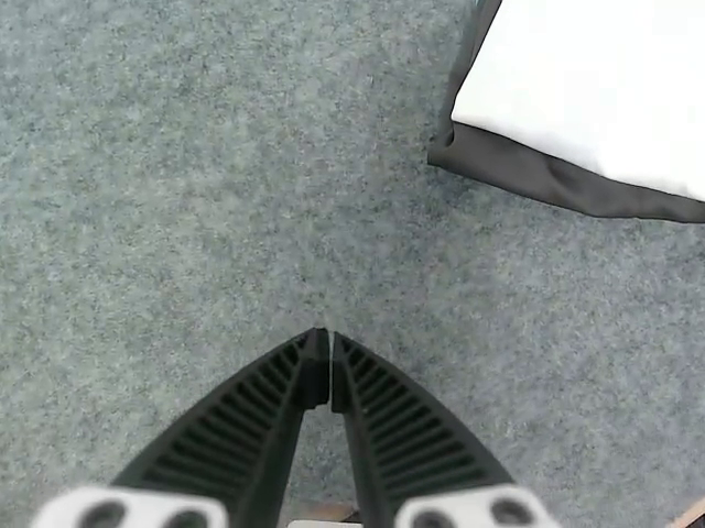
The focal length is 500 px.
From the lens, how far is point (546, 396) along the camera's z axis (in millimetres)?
257

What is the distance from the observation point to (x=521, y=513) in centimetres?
7.4

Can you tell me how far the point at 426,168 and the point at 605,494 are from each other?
192mm

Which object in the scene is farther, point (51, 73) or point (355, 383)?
point (51, 73)

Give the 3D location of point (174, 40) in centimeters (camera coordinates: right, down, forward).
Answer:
(-11.4, -13.6, 30.2)

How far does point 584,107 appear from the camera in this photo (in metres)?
0.24

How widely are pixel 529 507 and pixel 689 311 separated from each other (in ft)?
0.81

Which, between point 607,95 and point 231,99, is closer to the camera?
point 607,95

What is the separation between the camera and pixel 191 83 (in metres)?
0.29

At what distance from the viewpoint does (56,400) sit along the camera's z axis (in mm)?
254

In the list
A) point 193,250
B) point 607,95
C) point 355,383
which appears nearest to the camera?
point 355,383

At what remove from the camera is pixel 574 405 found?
256mm

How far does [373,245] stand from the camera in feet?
0.90

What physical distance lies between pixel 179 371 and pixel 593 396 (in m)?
0.21

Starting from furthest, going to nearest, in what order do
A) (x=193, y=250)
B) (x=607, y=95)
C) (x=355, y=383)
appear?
(x=193, y=250)
(x=607, y=95)
(x=355, y=383)

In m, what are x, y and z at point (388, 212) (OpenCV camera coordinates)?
(0.014, -0.029, 0.278)

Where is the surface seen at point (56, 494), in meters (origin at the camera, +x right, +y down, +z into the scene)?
(-0.151, 0.113, 0.244)

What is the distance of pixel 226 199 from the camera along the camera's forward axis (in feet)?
0.92

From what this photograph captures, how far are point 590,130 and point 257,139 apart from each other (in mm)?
178

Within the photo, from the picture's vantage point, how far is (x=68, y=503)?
7.1cm

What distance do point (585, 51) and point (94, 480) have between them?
0.32 m

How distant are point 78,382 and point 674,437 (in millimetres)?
306

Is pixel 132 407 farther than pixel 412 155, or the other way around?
pixel 412 155
